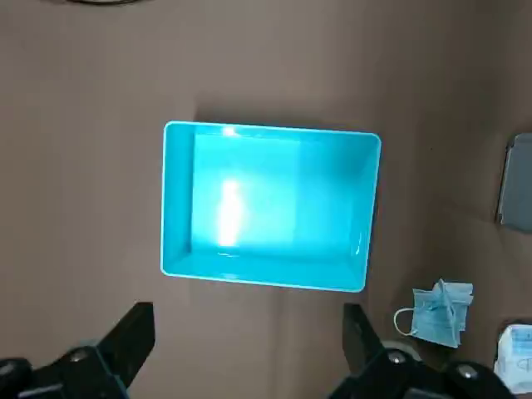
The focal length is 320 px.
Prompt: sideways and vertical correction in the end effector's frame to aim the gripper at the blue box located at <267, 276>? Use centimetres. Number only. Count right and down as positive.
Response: 0.2, 11.3

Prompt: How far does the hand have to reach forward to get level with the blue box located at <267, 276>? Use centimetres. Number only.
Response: 35.8

